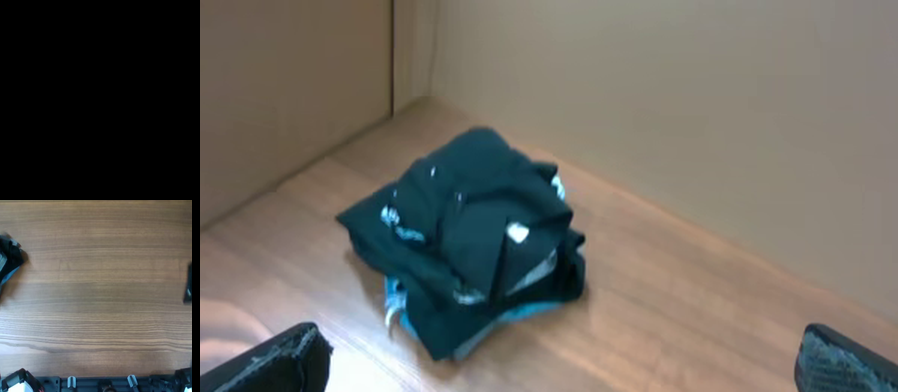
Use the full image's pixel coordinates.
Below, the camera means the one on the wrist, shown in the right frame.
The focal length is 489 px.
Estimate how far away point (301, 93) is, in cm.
73.5
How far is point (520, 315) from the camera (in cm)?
67.3
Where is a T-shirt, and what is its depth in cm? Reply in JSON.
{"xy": [467, 211], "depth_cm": 60.1}
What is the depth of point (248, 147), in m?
0.688
